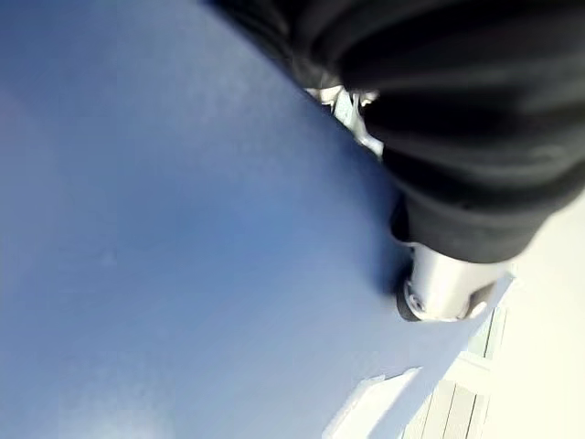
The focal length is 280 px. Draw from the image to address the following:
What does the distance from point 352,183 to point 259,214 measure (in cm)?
2.8

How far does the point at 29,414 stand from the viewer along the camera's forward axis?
0.064 metres

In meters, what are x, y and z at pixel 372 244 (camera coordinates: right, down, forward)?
(0.024, 0.006, 0.092)

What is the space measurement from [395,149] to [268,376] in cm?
8.1

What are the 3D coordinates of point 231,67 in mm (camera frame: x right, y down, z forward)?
(-15, -35, 61)

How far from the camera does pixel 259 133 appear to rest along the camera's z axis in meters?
0.067

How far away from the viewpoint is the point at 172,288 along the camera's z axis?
7.1cm

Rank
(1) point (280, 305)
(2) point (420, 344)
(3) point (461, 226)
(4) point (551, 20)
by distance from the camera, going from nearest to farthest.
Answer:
(4) point (551, 20) → (3) point (461, 226) → (1) point (280, 305) → (2) point (420, 344)

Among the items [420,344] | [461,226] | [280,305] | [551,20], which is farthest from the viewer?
[420,344]

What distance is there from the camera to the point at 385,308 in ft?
0.353

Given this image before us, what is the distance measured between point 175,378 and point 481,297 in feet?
0.305

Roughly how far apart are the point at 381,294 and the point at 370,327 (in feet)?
0.053

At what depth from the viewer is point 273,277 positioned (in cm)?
8.1

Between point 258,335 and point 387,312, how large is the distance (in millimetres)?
52

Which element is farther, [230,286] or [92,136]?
[230,286]

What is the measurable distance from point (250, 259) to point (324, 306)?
1.32 inches

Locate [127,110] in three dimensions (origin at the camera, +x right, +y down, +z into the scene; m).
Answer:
(-0.035, -0.024, 0.057)

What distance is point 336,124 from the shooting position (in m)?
0.069

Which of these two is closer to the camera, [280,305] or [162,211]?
[162,211]

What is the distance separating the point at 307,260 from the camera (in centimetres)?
8.4

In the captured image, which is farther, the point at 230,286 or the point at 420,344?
the point at 420,344

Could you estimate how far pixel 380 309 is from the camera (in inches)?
4.21

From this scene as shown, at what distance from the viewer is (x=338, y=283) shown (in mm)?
93
